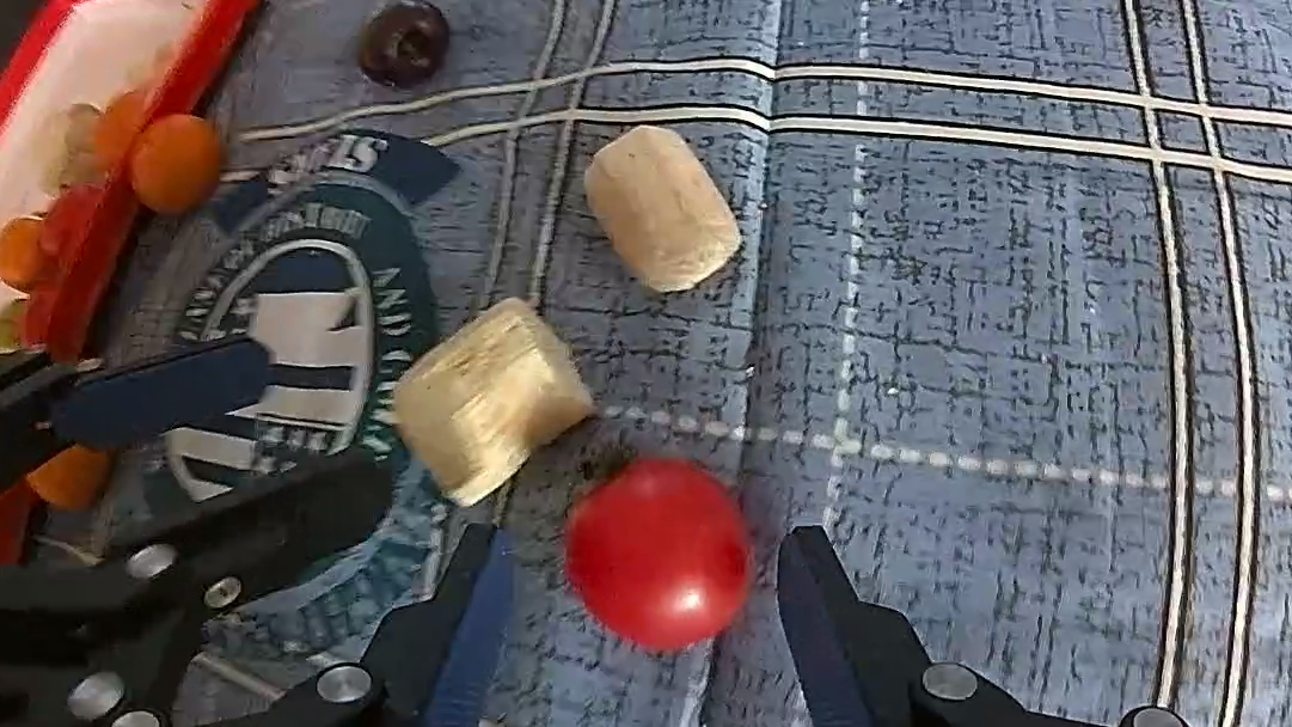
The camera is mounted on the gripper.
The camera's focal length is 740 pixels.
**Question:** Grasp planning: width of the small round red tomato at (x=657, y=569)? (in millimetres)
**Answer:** Looks like 32 millimetres.

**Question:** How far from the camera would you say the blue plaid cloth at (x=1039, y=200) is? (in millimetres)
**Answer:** That's 136 millimetres.

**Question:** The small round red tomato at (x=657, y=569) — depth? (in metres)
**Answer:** Looks like 0.115 metres.

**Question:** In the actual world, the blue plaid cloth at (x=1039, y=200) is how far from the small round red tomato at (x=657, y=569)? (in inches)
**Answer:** Looks like 4.2 inches.

